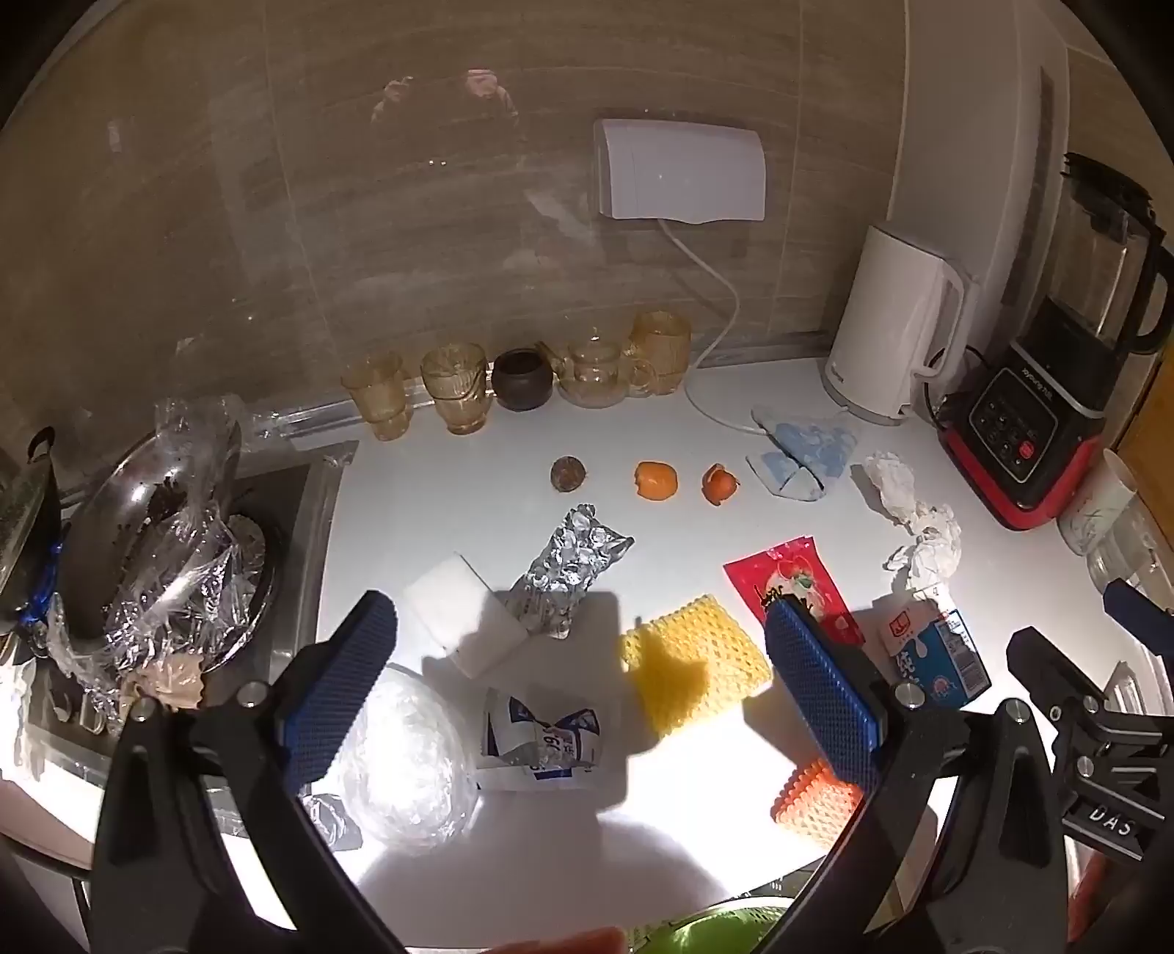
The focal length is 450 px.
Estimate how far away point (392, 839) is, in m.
0.22
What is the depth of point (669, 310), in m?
0.56
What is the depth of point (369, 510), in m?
0.45
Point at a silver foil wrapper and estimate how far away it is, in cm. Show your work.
Pixel: (544, 597)
Edges: (541, 553), (588, 589)
Size in the image = √((588 − 541)² + (589 − 553)²) = 59 px
Actual size ≈ 5.0 cm
Depth = focal length × actual size / size in the image = 450 × 5.0 / 59 = 38.1 cm
